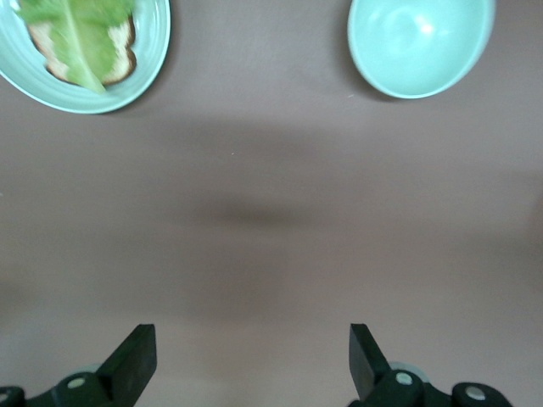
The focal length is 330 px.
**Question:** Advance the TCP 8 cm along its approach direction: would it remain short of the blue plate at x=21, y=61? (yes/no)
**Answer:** yes

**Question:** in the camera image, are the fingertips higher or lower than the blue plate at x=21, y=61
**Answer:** lower

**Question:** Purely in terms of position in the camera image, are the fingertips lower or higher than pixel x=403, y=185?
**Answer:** lower

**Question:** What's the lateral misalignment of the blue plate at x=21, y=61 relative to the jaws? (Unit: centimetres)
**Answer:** left: 25.6

